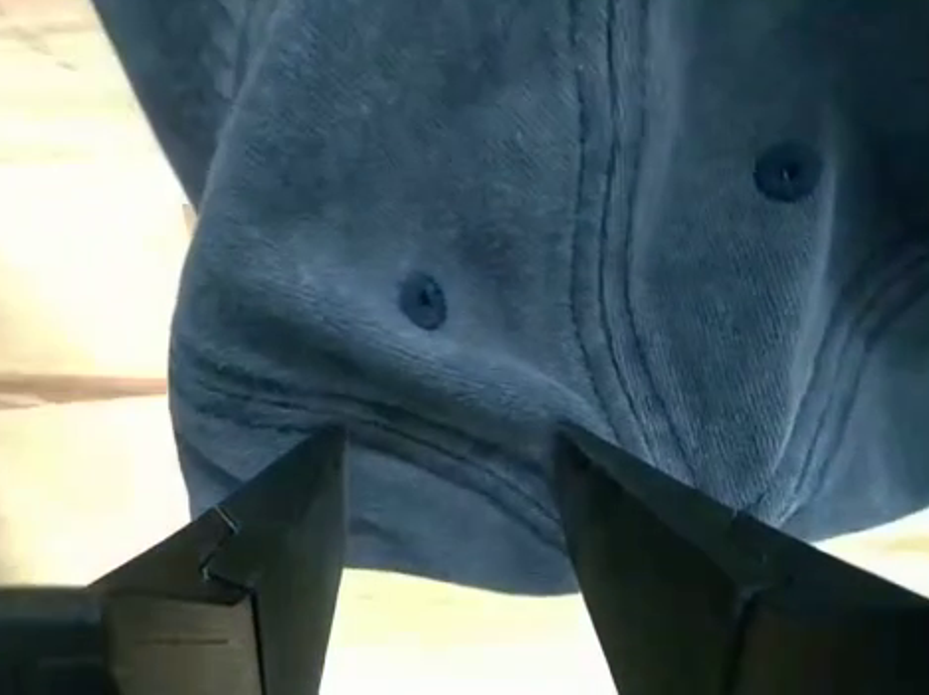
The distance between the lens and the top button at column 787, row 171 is 10.8 centimetres.
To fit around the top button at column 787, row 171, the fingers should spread 1.1 centimetres.
